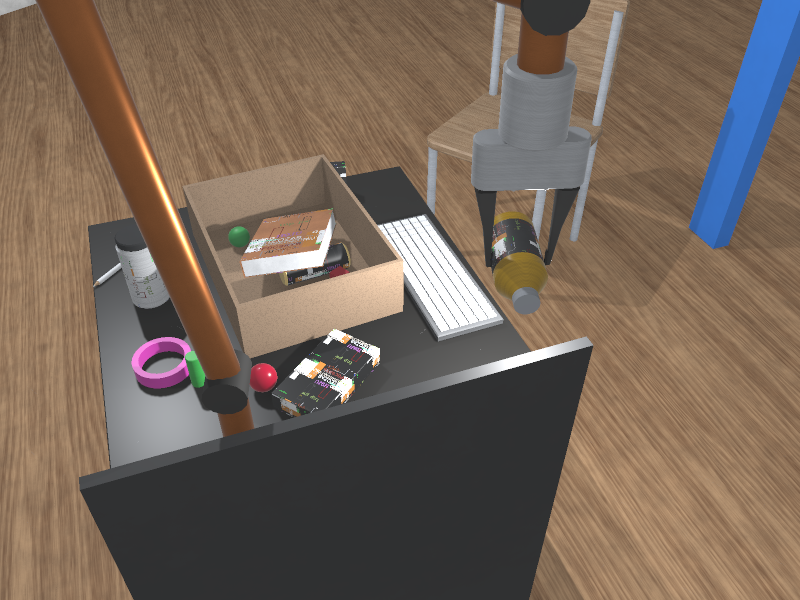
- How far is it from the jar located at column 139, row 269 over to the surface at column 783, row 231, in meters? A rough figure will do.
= 2.4
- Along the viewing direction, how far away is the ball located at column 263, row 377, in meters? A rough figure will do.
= 1.2
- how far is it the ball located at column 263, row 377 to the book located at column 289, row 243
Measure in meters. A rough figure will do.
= 0.3
